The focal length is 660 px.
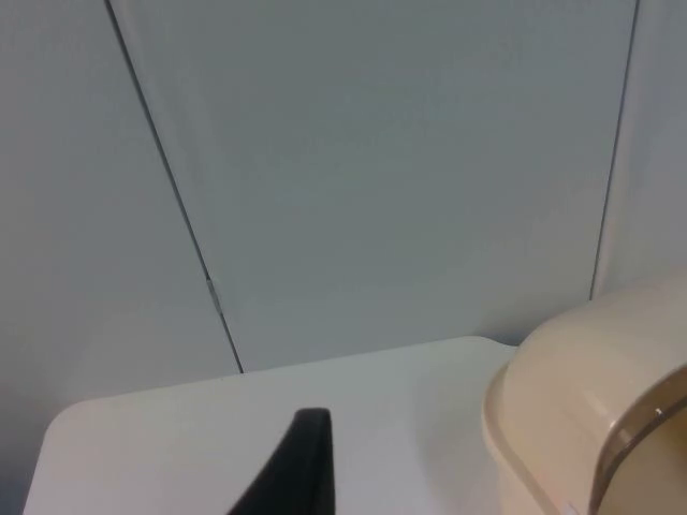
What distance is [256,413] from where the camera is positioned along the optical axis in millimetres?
701

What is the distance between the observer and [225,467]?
65.2 cm

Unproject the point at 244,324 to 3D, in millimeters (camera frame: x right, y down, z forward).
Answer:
(-109, 59, 694)

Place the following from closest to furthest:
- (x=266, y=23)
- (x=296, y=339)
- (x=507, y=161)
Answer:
(x=266, y=23)
(x=507, y=161)
(x=296, y=339)

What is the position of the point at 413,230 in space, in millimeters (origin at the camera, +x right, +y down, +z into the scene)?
(64, -38, 638)

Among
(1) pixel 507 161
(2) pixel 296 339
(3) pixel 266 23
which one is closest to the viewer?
(3) pixel 266 23

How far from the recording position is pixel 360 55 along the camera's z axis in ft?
1.697

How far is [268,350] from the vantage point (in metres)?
0.725

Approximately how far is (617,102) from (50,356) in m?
0.601

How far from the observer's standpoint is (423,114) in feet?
1.827

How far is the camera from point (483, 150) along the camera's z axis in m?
0.588

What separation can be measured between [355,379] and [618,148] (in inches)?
13.84

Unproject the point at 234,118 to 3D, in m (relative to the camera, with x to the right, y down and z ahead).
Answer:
(-0.092, -0.123, 0.539)

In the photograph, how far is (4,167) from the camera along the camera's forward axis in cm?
54.5

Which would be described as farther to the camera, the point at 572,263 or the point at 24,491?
the point at 24,491

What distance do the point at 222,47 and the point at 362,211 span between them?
0.195 meters

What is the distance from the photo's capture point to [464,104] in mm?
556

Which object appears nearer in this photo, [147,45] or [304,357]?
[147,45]

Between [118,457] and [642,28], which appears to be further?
[118,457]

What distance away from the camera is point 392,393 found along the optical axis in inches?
27.54

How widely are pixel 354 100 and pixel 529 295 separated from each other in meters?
0.308

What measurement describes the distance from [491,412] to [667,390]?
15.4cm

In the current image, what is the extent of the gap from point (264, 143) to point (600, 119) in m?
0.294
